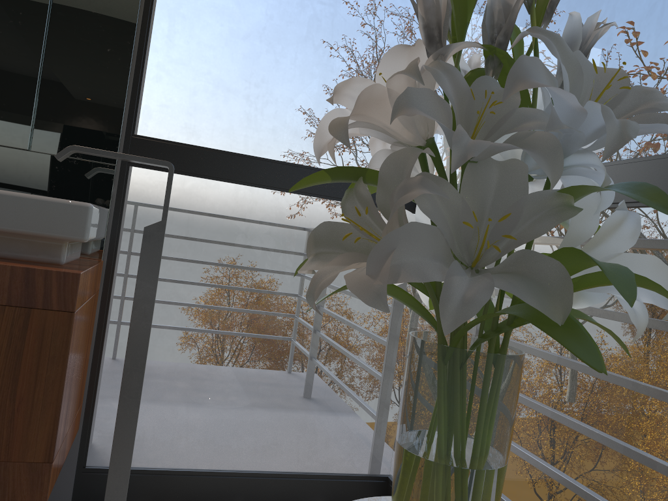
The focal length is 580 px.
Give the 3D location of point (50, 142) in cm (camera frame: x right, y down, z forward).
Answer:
(-79, -28, 161)

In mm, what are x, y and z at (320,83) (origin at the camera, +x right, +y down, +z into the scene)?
(-103, -1242, 4466)

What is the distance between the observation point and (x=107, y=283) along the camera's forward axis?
168cm

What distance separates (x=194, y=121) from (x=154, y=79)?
1.24ft

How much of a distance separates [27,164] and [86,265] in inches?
15.8

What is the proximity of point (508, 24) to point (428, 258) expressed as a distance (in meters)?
0.29

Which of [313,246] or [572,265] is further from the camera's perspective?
[313,246]

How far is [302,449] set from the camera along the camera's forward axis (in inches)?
259

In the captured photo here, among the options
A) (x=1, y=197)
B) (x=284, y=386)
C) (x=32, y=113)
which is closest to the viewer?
(x=1, y=197)

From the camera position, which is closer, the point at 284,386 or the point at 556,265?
the point at 556,265

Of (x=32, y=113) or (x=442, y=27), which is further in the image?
(x=32, y=113)

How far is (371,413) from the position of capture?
6812mm

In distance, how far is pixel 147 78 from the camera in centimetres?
390

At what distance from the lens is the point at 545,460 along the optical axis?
47.9 m

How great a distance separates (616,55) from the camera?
3.26m

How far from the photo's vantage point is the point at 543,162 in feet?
1.81

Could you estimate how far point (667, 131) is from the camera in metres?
0.56

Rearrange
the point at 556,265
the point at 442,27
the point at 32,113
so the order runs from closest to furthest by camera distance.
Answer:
the point at 556,265 → the point at 442,27 → the point at 32,113

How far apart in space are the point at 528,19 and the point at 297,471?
4.74 meters

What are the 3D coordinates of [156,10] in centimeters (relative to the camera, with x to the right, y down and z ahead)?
(-121, -159, 394)

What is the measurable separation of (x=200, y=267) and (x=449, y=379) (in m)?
3.60

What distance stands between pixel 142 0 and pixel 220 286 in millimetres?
6234

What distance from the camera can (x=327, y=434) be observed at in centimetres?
681
